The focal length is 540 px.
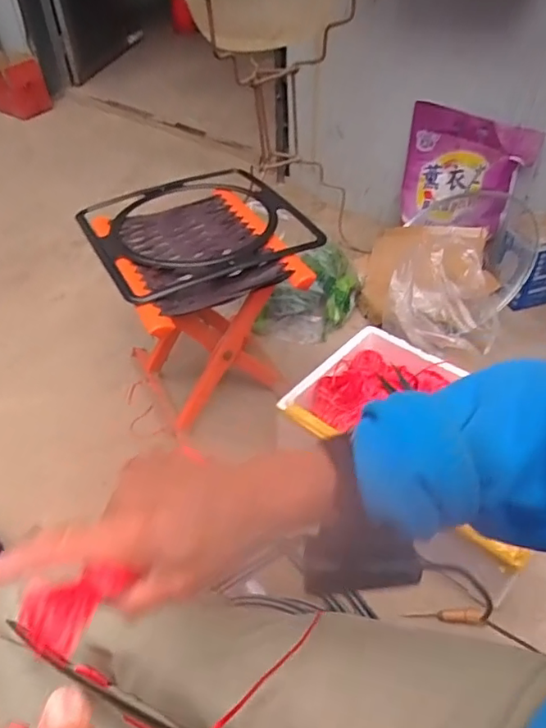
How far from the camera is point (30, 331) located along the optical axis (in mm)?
1245

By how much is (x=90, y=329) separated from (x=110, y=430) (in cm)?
37.6

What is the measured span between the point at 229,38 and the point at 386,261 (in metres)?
0.537

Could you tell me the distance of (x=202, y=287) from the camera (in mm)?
776

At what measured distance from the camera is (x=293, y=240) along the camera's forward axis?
3.789 ft

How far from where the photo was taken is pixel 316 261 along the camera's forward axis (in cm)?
121.0

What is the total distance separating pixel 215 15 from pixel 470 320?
731 millimetres

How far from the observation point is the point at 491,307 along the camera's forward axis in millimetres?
1010

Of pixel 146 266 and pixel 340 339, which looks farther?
pixel 340 339

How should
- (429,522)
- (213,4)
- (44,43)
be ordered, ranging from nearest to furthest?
1. (429,522)
2. (213,4)
3. (44,43)

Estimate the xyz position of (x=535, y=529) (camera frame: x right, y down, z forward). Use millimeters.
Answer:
(162, 102, 332)

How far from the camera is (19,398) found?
1107 mm

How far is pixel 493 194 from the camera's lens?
1.122 meters

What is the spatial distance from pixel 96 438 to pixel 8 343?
41.1 centimetres

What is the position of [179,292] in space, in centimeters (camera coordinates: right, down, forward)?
(-13.4, -10.3, 77.0)

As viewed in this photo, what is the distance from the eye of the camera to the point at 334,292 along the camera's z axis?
3.809 feet

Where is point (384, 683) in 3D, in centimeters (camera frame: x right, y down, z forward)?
(7.7, 22.0, 37.1)

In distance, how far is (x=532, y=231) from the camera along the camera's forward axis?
1101 mm

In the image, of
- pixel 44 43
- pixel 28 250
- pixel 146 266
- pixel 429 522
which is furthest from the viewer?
pixel 44 43

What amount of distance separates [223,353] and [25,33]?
2.252 metres

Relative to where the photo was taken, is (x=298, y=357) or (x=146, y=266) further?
(x=298, y=357)

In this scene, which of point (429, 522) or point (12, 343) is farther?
point (12, 343)

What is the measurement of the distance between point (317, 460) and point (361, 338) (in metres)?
0.641
